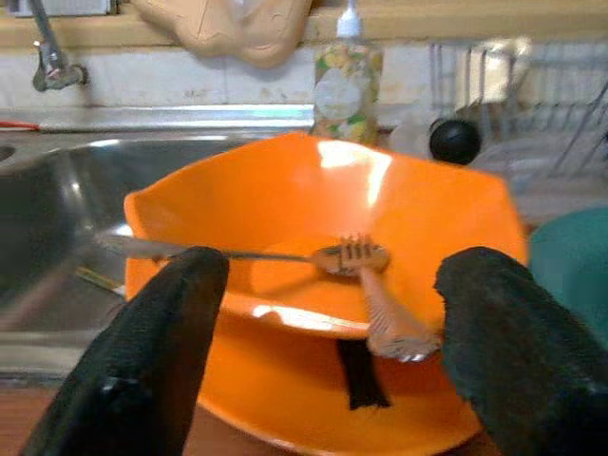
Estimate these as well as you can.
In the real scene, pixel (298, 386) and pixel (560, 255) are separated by 164 millimeters, point to point.
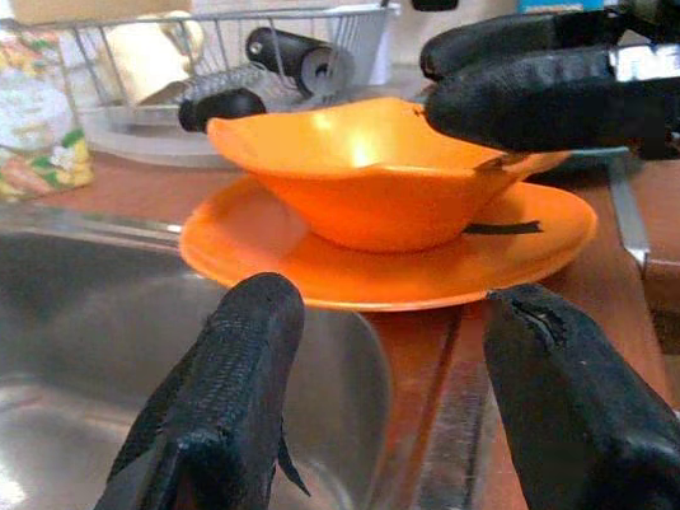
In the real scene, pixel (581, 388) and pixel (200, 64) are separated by 544 millimeters, point to point.
